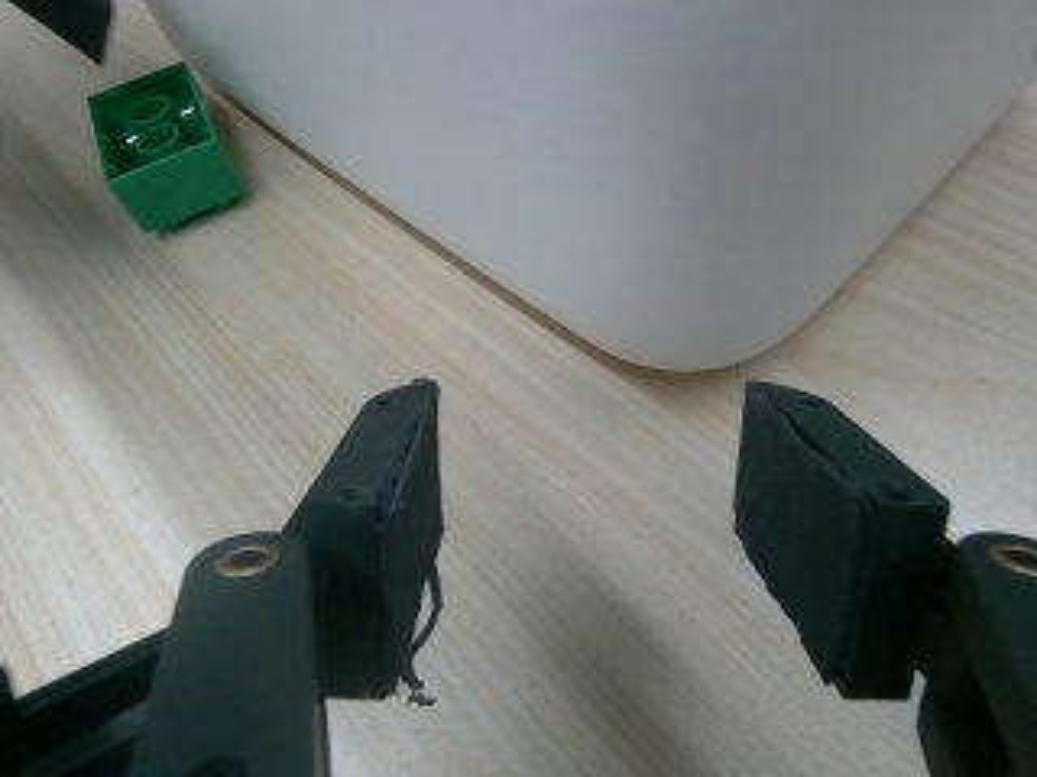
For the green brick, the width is 3.2 centimetres.
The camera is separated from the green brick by 19.5 centimetres.
